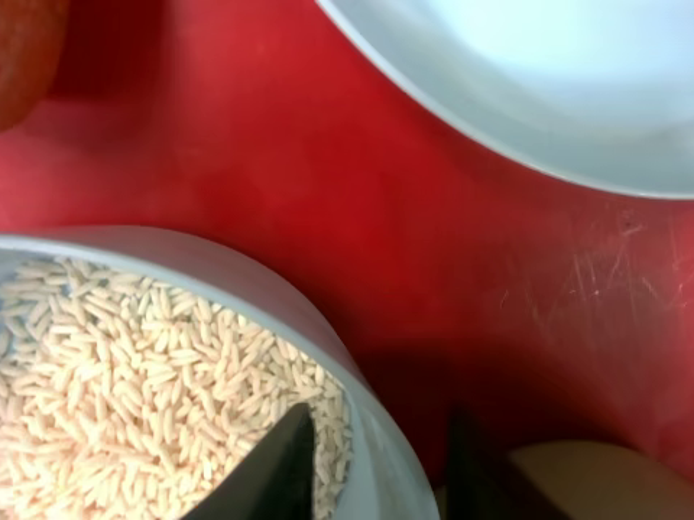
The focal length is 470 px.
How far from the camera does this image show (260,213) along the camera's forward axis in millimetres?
104

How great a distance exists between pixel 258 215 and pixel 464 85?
5.1 cm

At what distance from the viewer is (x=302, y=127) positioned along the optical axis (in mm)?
98

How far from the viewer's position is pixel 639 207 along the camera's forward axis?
0.11m

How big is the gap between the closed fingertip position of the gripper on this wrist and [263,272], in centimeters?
4.1

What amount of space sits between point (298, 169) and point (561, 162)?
5.3 centimetres

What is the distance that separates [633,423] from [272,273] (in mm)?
110

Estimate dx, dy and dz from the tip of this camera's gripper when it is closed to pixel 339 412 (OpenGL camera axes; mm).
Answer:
(-8, -2, -16)

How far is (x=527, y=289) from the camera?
0.11 m

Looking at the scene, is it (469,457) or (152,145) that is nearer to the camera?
(469,457)

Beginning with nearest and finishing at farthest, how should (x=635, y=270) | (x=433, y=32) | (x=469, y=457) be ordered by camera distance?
(x=469, y=457), (x=433, y=32), (x=635, y=270)

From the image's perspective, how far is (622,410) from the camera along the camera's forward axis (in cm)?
12.5

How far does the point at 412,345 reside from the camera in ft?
0.38

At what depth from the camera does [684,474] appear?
0.441 feet

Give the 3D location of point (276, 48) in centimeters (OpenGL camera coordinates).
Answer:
(-1.4, 4.2, -9.3)

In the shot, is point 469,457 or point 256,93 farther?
point 256,93

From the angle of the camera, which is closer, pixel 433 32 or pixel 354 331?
pixel 433 32

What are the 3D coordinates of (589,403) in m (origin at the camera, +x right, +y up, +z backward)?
(0.067, -0.040, -0.124)

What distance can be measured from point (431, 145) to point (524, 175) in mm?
23

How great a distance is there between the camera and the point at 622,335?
0.12 m

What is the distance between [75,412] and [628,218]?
0.433ft

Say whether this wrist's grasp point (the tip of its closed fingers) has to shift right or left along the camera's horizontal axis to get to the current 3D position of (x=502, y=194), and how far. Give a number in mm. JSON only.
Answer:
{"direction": "right", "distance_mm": 29}

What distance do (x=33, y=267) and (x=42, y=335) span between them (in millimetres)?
15

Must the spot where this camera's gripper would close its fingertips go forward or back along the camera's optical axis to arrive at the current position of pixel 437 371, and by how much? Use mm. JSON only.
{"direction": "forward", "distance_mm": 23}

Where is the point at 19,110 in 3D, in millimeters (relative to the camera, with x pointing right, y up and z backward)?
(-49, 22, -73)

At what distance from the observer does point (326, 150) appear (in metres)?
0.10

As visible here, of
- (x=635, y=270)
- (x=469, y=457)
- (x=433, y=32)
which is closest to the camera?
(x=469, y=457)
